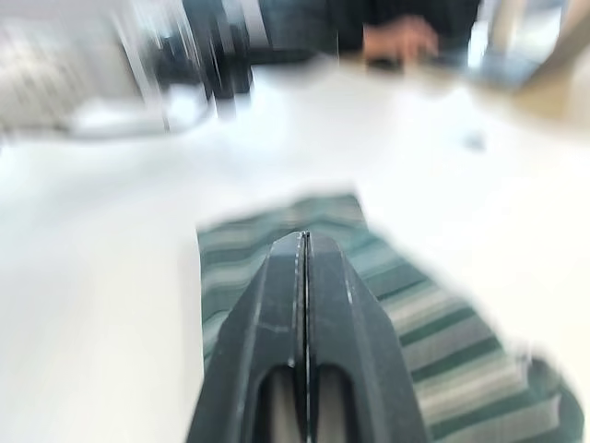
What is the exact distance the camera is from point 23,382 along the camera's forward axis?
18.2 centimetres

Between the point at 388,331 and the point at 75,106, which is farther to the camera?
the point at 75,106

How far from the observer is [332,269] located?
0.231 ft

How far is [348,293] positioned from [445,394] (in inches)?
5.20

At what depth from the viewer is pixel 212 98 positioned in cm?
23.9

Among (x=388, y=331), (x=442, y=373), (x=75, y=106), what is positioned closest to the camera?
(x=388, y=331)

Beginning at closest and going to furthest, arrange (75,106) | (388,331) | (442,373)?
(388,331) → (442,373) → (75,106)

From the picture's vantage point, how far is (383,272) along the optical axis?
8.25 inches

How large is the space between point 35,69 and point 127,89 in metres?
0.06

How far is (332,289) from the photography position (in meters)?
0.07

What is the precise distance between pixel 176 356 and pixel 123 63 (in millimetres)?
226

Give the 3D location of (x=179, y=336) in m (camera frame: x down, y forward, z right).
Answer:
(0.074, 0.200, -0.085)

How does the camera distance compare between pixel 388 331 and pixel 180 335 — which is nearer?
pixel 388 331

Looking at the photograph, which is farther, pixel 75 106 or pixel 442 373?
pixel 75 106

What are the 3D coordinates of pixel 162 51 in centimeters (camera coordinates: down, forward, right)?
(-14.3, 22.0, -10.6)

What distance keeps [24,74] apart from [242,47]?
0.17 metres

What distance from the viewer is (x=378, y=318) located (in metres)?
0.06

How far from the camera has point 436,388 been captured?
153mm

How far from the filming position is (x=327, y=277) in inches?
2.67

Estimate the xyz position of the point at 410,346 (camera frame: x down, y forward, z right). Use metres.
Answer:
(0.068, 0.168, 0.067)

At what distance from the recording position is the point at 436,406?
0.486 ft

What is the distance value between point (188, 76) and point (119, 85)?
5.7 cm

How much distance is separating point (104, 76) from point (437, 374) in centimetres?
31.5
